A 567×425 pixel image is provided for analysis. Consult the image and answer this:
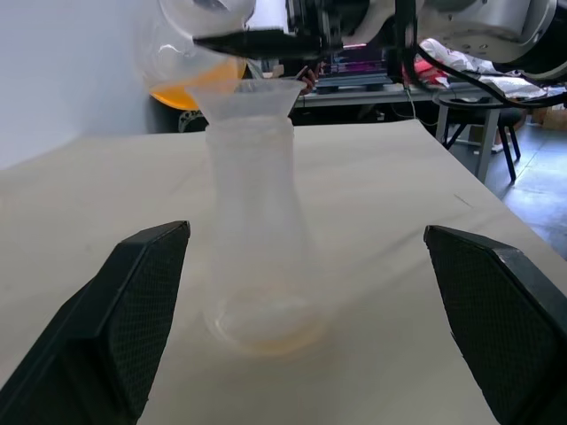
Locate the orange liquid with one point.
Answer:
[190,89]

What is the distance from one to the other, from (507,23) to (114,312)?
1.094ft

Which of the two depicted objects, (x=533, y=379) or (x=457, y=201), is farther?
(x=457, y=201)

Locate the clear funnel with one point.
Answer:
[249,93]

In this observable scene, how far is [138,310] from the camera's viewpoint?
67 millimetres

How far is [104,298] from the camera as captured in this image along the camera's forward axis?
0.201ft

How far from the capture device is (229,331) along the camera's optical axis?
232mm

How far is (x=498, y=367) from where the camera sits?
68 mm

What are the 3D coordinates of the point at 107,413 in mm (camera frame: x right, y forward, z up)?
(-32, 62, -36)

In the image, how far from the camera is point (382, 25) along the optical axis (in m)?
0.266

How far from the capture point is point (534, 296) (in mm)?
62

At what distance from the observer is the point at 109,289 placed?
6.3 centimetres

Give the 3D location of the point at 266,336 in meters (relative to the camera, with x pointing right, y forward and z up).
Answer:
(-0.011, 0.227, -0.079)

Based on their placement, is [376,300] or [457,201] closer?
[376,300]

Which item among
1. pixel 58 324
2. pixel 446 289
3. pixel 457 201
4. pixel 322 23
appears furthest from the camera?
pixel 457 201

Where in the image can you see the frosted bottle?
(258, 239)

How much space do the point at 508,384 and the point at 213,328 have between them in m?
0.196

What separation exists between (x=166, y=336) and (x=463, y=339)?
69mm

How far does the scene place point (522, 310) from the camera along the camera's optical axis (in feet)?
0.208

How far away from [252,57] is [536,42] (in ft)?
0.741
